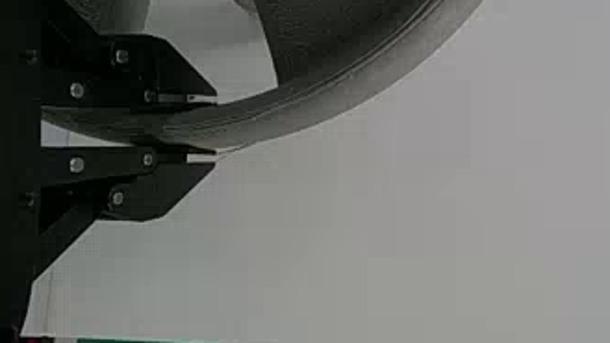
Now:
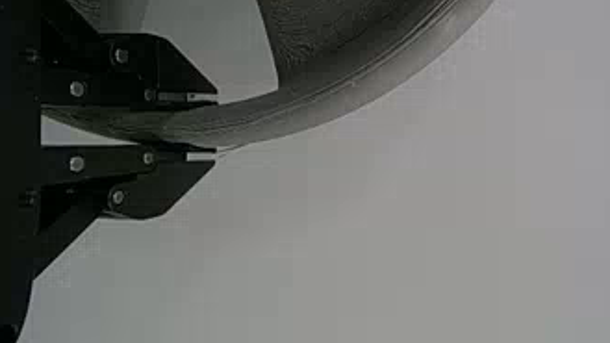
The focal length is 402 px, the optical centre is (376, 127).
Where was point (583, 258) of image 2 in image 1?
[481, 264]
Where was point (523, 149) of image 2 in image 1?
[443, 198]
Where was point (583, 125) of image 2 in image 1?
[476, 183]
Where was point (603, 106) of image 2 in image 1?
[487, 171]
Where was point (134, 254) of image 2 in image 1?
[185, 279]
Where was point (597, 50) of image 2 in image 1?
[482, 139]
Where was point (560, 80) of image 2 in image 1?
[463, 157]
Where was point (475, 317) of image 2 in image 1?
[418, 306]
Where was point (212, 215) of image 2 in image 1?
[243, 248]
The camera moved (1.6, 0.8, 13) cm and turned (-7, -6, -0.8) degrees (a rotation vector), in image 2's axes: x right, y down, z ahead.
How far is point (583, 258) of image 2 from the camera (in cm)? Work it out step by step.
Same point in image 1: (481, 264)
Lens distortion: small
Without the rotation = (481, 264) rotated by (7, 6, 0.8) degrees = (521, 216)
Disparity in x = 521 − 583 = -62 px
Pixels from centre = 521 − 376 = 145 px
Depth = (focal length × move right − pixels from centre × move ahead) / disparity = (402 × 1.6 − 145 × 13) / (-62) = (643.2 − 1885) / (-62) = -1241.8 / (-62) = 20.0 cm
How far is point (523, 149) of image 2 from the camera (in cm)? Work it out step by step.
Same point in image 1: (443, 198)
Lens distortion: small
Without the rotation = (443, 198) rotated by (7, 6, 0.8) degrees = (485, 150)
Disparity in x = 485 − 523 = -38 px
Pixels from centre = 485 − 376 = 109 px
Depth = (focal length × move right − pixels from centre × move ahead) / disparity = (402 × 1.6 − 109 × 13) / (-38) = (643.2 − 1417) / (-38) = -773.8 / (-38) = 20.4 cm
